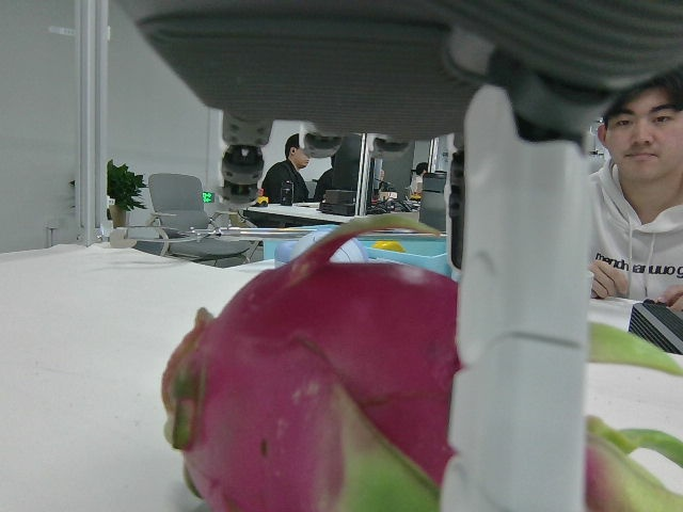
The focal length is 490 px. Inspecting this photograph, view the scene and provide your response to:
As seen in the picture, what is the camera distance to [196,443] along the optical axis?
14.6cm

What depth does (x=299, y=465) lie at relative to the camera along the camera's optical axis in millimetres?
120

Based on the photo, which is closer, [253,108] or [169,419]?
[253,108]

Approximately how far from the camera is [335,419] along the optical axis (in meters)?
0.116

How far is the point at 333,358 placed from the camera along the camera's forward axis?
0.419 ft

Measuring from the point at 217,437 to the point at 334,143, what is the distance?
0.090 meters

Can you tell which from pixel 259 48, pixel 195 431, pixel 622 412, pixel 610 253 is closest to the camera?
pixel 259 48

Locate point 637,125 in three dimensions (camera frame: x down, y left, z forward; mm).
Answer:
(-264, -605, 1010)

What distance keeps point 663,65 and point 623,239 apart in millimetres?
1171

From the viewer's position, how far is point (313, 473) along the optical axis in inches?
4.58

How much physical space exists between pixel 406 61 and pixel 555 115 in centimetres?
2.6

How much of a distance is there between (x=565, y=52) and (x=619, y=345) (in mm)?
107

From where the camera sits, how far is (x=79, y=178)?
2.156 feet

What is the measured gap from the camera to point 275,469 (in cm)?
12.5

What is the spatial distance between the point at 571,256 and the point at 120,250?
679 mm

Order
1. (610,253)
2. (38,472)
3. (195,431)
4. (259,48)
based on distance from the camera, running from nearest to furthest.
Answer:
(259,48), (195,431), (38,472), (610,253)

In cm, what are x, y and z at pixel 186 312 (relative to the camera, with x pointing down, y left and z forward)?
(5.1, 13.8, 43.3)

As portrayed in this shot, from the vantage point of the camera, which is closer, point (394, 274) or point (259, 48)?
point (259, 48)

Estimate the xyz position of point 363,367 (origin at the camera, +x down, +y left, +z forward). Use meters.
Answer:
(0.029, -0.005, 0.126)

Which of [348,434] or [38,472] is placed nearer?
[348,434]

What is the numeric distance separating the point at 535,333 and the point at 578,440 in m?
0.015

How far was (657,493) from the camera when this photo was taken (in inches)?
5.53

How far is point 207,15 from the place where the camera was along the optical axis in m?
0.075
